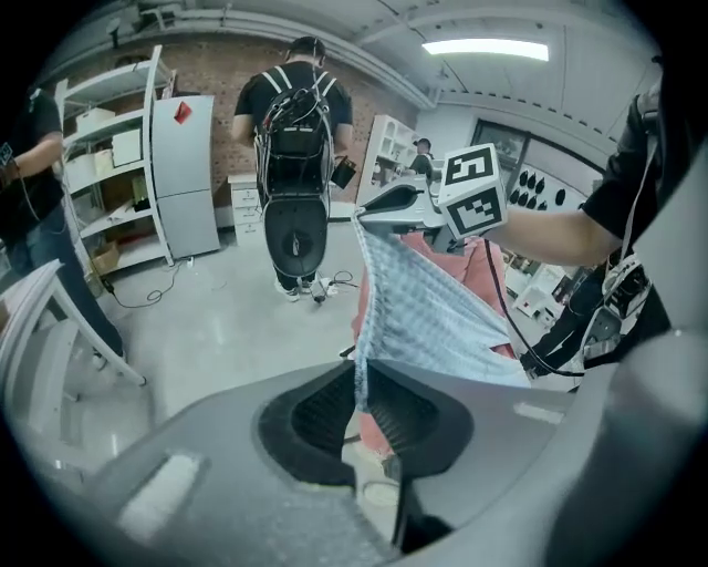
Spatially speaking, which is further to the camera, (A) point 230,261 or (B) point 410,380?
(A) point 230,261

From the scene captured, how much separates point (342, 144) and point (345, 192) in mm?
2050

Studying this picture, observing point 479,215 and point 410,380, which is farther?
point 479,215

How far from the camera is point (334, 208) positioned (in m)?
2.686

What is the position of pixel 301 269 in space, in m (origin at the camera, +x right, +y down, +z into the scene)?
(-0.305, -0.049, 0.891)

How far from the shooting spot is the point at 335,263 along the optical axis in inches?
70.06

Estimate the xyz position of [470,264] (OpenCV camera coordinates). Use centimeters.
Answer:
(51.6, -6.6, 67.3)

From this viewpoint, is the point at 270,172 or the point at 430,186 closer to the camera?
the point at 430,186

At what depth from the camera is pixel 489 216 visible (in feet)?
0.458

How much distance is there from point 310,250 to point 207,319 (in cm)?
86.5

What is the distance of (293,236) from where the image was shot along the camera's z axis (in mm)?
843

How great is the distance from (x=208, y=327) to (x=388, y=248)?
1.231m

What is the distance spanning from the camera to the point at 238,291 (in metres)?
1.144

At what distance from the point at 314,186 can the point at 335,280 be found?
94.5cm

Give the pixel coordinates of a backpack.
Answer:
[293, 121]

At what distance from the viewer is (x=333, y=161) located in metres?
0.624

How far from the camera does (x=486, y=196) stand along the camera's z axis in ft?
0.409

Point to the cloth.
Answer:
(426, 315)

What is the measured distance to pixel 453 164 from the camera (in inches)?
6.00
